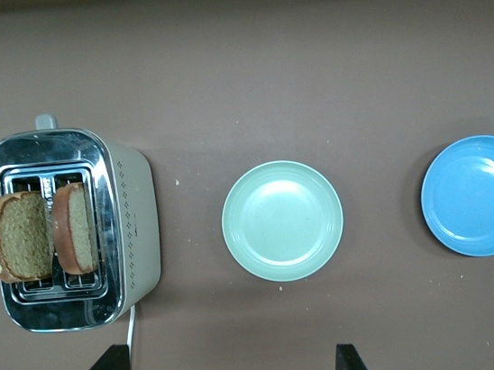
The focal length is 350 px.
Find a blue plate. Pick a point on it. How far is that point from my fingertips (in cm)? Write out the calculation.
Where the fingertips would meet: pixel (234, 351), depth ≈ 16.4 cm
Blue plate: pixel (480, 189), depth ≈ 57.7 cm
Forward = object depth − fingertip depth = 57.7 − 16.4 = 41.3 cm
Right of the fingertips ≈ 38.4 cm
Down from the fingertips ≈ -11.3 cm
Distance = √(forward² + right² + down²) = √(41.3² + 38.4² + (-11.3)²) = 57.5 cm
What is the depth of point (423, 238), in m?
0.59
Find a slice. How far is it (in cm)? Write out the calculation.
Position in the image: (15, 230)
Edges: (11, 194), (22, 281)
Size in pixels = √((22 − 11)² + (281 − 194)²) = 88 px
True size ≈ 10.1 cm
Distance from the camera = focal length × true size / size in pixels = 350 × 10.1 / 88 = 40.2 cm
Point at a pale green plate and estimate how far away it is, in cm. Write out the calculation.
Position in the image: (282, 218)
Edges: (222, 221), (343, 221)
Size in pixels = 343 − 222 = 121 px
True size ≈ 19.9 cm
Distance from the camera = focal length × true size / size in pixels = 350 × 19.9 / 121 = 57.6 cm
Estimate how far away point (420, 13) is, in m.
0.57
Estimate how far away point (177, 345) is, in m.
0.61
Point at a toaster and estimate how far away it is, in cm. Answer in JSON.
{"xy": [41, 159], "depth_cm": 41.3}
